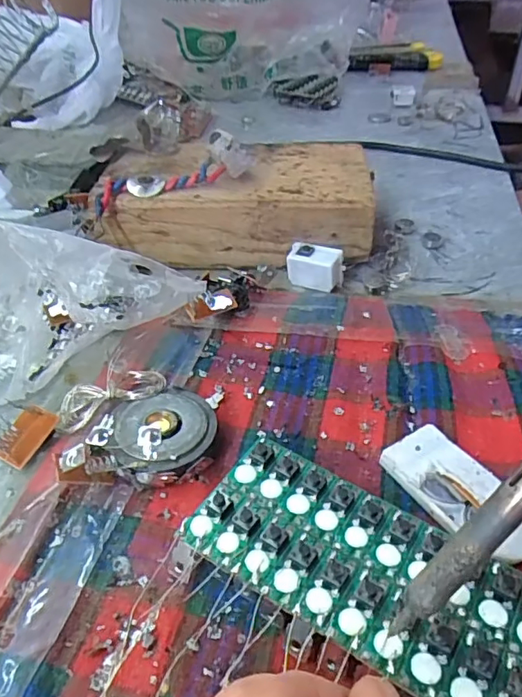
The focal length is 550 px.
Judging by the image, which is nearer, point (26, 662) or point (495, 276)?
point (26, 662)

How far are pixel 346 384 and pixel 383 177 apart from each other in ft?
0.714

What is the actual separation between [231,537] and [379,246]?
0.634 feet

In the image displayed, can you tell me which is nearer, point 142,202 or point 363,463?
point 363,463

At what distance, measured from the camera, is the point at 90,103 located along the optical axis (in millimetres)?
456

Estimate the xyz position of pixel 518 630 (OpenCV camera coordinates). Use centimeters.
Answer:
(6.4, 7.0, 13.5)

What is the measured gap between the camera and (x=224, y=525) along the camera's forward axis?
15.6cm

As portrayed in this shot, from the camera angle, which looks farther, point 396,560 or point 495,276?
point 495,276

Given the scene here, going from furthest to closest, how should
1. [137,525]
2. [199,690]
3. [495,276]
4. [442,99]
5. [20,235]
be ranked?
1. [442,99]
2. [495,276]
3. [20,235]
4. [137,525]
5. [199,690]

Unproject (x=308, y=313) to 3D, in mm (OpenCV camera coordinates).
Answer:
(22, -16, 256)

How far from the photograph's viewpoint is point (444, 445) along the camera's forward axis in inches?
7.37

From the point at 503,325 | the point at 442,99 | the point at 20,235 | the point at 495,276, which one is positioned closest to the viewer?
the point at 20,235

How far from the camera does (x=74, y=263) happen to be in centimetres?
21.8

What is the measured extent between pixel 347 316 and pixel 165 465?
116 mm

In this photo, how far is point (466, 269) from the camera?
29.3 cm

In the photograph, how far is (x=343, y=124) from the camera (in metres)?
0.470

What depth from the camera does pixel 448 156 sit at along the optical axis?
0.410m

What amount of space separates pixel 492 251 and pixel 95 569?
261mm

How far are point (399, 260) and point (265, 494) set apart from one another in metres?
0.172

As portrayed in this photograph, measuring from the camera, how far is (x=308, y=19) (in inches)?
18.48

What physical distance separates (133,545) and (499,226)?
0.279 meters

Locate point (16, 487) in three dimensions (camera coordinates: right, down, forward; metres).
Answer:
(-0.083, 0.047, 0.187)

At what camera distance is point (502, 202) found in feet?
1.170
